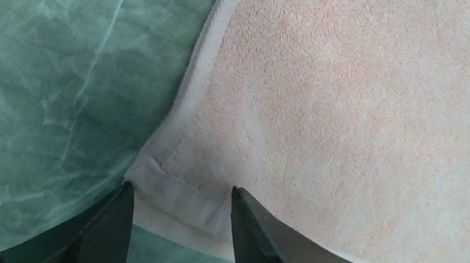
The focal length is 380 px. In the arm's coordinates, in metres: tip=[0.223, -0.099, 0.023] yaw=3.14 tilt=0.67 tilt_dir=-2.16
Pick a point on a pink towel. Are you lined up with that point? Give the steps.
Pink towel: at (342, 96)
Where the gripper would land if it went straight down: (168, 180)
Gap right in the picture ≈ 0.085 m
Gap up in the picture ≈ 0.031 m
Picture right, in the arm's axes = (cos(yaw), sin(yaw)) = (cos(3.14), sin(3.14)) = (-1.000, 0.002)
Picture up, in the arm's axes = (-sin(yaw), cos(yaw)) = (-0.002, -1.000)
Move = gap right · picture right + gap up · picture up = 0.085 · (-1.000, 0.002) + 0.031 · (-0.002, -1.000) = (-0.085, -0.031) m
Goal = tip + move = (0.223, -0.099) + (-0.085, -0.031) = (0.138, -0.130) m
Distance to move = √((-0.085)² + (-0.031)²) = 0.090 m
Lined up (within 0.02 m)? 0.090 ≥ 0.02, so no
